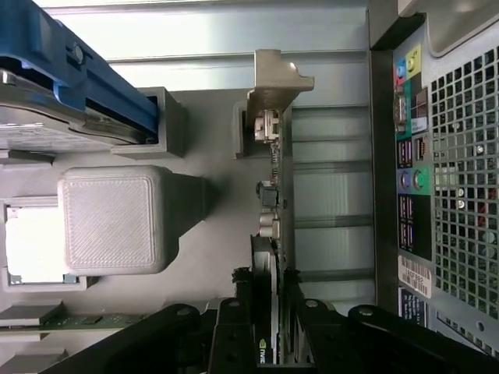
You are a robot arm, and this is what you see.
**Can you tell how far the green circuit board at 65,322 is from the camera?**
20.6 cm.

